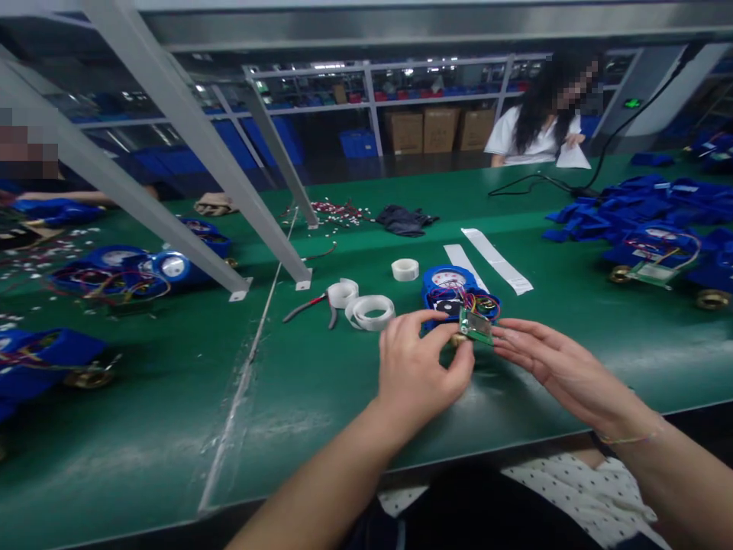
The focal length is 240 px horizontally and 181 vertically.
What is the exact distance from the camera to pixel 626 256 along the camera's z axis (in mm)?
395

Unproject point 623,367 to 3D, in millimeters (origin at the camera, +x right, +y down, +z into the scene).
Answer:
(382, 184, 289)

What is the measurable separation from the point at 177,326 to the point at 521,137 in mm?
1666

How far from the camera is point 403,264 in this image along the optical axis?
20.16 inches

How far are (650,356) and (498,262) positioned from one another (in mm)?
331

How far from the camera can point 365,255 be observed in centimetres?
63.2

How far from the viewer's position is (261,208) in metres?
0.415

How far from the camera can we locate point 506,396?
0.305 metres

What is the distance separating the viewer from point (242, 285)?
59.6cm

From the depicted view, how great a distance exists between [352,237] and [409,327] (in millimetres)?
519

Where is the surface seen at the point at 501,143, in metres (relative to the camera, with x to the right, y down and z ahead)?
(0.706, -0.910, 1.160)

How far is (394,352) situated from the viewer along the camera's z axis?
24.5 centimetres

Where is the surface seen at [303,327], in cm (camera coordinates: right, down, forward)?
(-11.3, 13.1, 46.8)

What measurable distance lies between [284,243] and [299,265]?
0.083m

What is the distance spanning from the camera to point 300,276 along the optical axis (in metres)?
0.568

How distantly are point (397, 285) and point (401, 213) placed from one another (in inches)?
12.14

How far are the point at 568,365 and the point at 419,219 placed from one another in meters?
0.585

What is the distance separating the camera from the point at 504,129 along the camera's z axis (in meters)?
1.123
